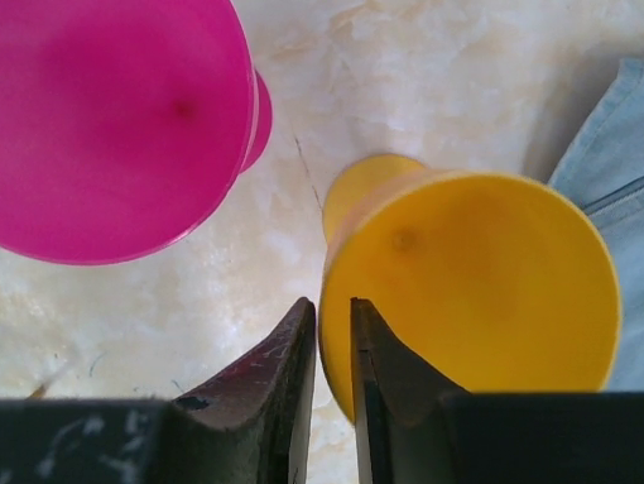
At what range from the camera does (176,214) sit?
0.420ft

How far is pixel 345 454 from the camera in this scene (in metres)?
0.319

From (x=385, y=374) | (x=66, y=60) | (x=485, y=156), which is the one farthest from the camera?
(x=485, y=156)

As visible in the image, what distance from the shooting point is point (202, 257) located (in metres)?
0.288

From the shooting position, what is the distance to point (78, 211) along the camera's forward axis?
0.143 m

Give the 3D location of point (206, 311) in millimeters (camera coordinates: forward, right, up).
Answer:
(295, -68, -41)

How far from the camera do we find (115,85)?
0.190 m

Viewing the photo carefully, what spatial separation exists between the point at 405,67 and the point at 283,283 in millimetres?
141

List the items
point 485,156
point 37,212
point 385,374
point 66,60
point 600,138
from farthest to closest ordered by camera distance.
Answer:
point 485,156, point 600,138, point 66,60, point 37,212, point 385,374

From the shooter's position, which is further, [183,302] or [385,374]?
[183,302]

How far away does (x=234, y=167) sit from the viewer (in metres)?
0.117

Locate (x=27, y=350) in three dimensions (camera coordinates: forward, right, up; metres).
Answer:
(0.294, -0.171, -0.063)

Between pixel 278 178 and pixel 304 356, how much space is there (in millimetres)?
181

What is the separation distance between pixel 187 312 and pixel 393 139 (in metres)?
0.156

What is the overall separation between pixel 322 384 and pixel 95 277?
14.8cm

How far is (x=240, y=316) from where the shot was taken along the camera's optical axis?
0.972 feet

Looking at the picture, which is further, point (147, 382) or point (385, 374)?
point (147, 382)

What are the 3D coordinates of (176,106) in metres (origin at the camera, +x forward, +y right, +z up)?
(0.215, -0.062, 0.058)

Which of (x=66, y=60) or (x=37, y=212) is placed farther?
(x=66, y=60)

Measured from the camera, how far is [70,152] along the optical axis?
0.548 feet

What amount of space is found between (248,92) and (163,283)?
19.9 cm

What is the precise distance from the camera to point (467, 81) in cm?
27.6
